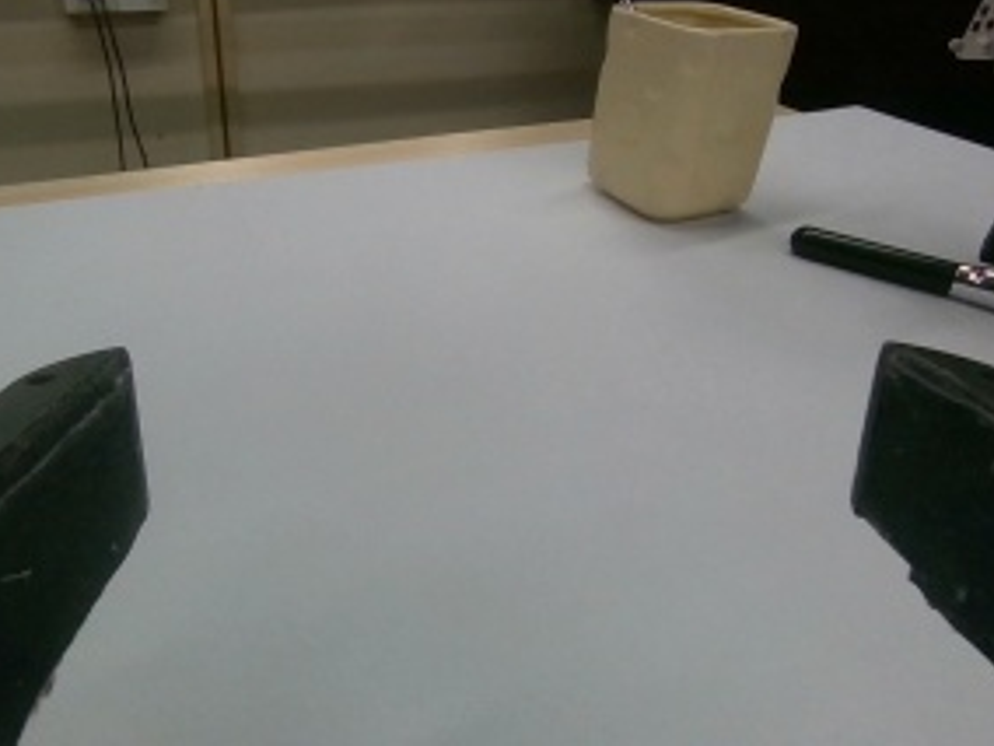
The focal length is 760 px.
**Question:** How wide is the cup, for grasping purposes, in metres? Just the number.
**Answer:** 0.098

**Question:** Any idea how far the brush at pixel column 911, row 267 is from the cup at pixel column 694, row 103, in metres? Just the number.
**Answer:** 0.138

